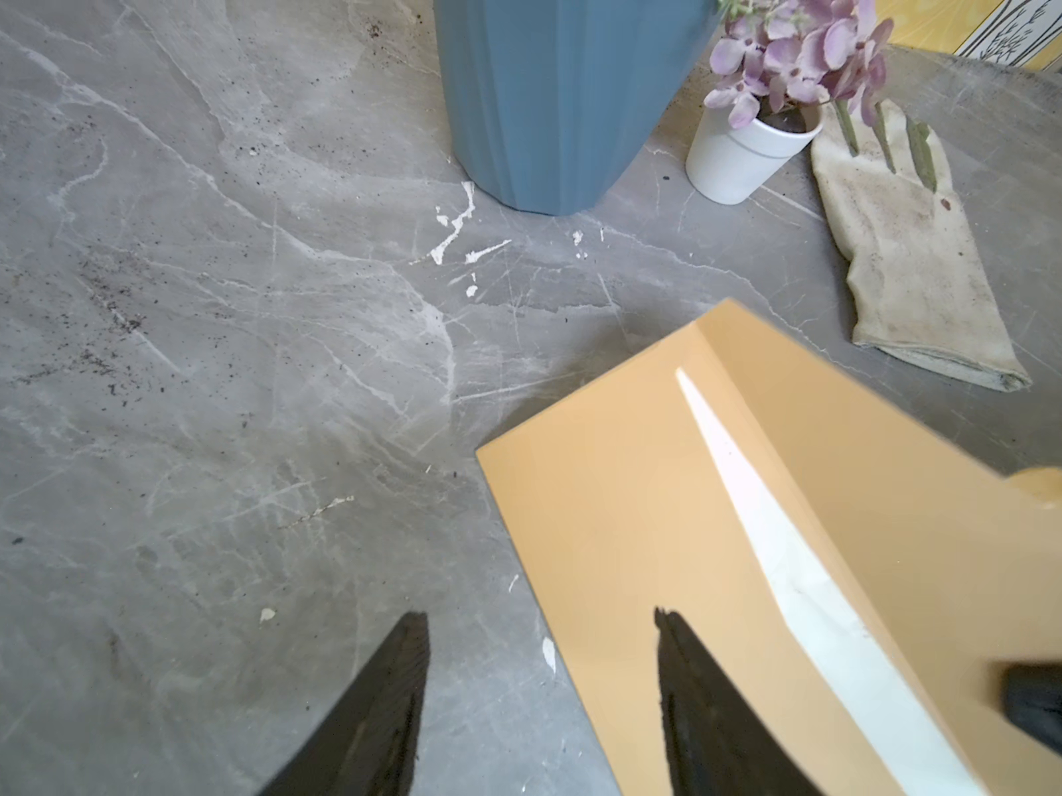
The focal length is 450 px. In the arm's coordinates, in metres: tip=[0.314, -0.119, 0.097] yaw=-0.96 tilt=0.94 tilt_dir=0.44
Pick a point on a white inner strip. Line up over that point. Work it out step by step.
White inner strip: at (851, 661)
Going straight down, the gripper lands at: (484, 628)
Offset right in the picture ≈ 0.167 m
Offset up in the picture ≈ -0.014 m
Picture right, in the arm's axes = (cos(yaw), sin(yaw)) = (cos(-0.96), sin(-0.96)) = (0.574, -0.819)
Picture up, in the arm's axes = (-sin(yaw), cos(yaw)) = (0.819, 0.574)
Move = offset right * picture right + offset up * picture up = 0.167 * (0.574, -0.819) + (-0.014) * (0.819, 0.574) = (0.084, -0.145) m
Goal = tip + move = (0.314, -0.119) + (0.084, -0.145) = (0.398, -0.264) m
Length of the move = sqrt(0.084^2 + (-0.145)^2) = 0.168 m
Already lined up (within 0.02 m)? 0.168 >= 0.02, so no
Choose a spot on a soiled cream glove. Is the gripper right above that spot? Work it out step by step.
Soiled cream glove: at (891, 203)
Going straight down, the gripper lands at: (484, 628)
Offset right in the picture ≈ 0.286 m
Offset up in the picture ≈ 0.257 m
Picture right, in the arm's axes = (cos(yaw), sin(yaw)) = (cos(-0.96), sin(-0.96)) = (0.574, -0.819)
Picture up, in the arm's axes = (-sin(yaw), cos(yaw)) = (0.819, 0.574)
Move = offset right * picture right + offset up * picture up = 0.286 * (0.574, -0.819) + 0.257 * (0.819, 0.574) = (0.375, -0.087) m
Goal = tip + move = (0.314, -0.119) + (0.375, -0.087) = (0.689, -0.206) m
Length of the move = sqrt(0.375^2 + (-0.087)^2) = 0.385 m
Lined up (within 0.02 m)? 0.385 >= 0.02, so no
